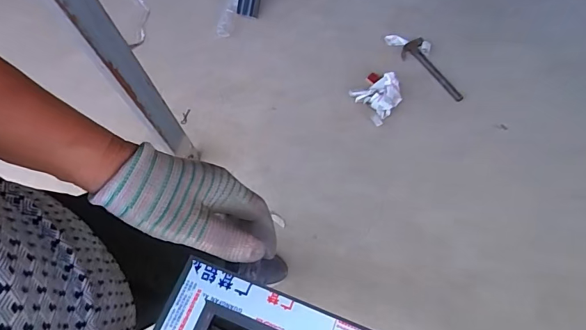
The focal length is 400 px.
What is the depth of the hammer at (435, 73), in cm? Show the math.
Edge pixels: (414, 39), (458, 101)
Real size across the view ≈ 28.2 cm
Size in pixels = √((458 − 414)² + (101 − 39)²) = 76 px
Distance from the camera = focal length × real size ÷ size in pixels = 400 × 28.2 ÷ 76 = 148.4 cm
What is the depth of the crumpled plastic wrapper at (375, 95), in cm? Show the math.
Edge pixels: (354, 101), (397, 78)
Real size across the view ≈ 17.3 cm
Size in pixels = √((397 − 354)² + (101 − 78)²) = 49 px
Distance from the camera = focal length × real size ÷ size in pixels = 400 × 17.3 ÷ 49 = 141.2 cm
